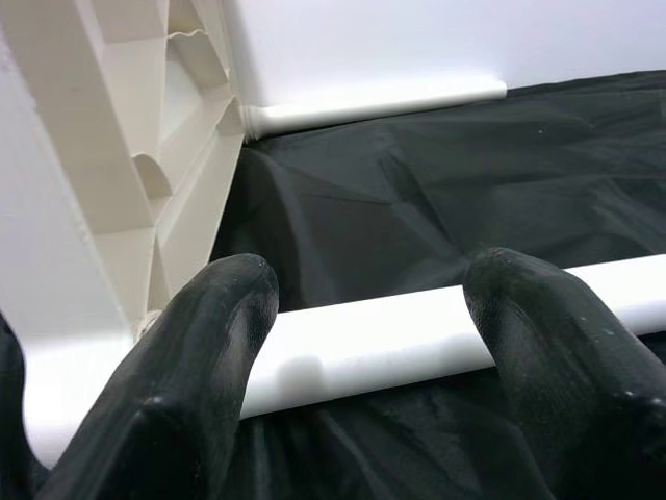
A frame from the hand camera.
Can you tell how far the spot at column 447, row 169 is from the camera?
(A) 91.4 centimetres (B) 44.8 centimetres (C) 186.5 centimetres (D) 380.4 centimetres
B
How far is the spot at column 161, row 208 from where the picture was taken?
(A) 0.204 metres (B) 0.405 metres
A
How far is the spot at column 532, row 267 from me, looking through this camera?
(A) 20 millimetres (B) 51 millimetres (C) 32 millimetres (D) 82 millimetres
D
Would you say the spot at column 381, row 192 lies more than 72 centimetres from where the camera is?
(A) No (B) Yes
A
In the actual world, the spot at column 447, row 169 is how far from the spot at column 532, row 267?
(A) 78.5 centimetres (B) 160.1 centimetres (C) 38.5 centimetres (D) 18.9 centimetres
C
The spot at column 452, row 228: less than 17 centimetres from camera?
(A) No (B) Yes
A
